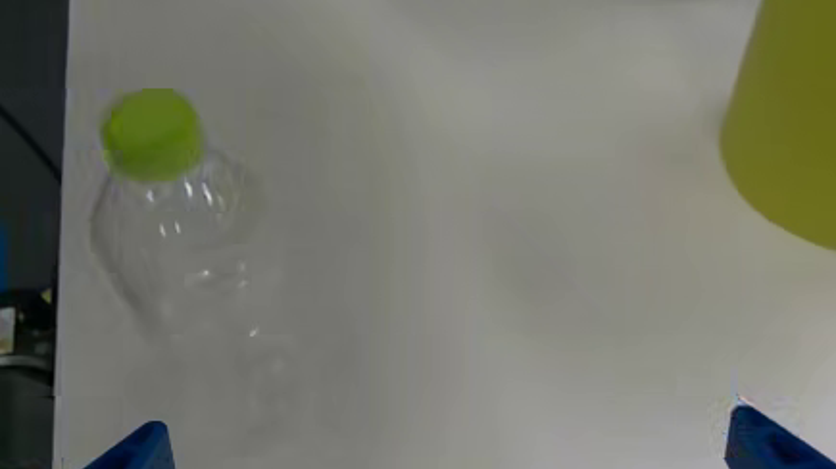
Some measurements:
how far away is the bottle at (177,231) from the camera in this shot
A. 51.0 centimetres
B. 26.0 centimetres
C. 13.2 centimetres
B
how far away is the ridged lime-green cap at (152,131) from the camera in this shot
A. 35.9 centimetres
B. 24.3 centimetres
B
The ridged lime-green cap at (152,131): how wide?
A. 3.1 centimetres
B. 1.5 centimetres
A
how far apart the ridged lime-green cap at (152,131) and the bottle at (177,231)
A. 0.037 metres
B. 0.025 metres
A
